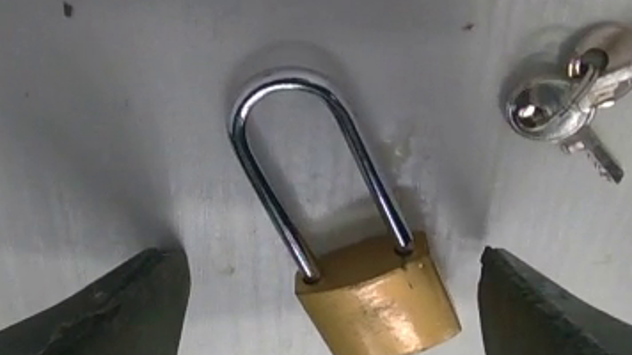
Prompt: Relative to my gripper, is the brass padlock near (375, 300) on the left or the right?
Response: right

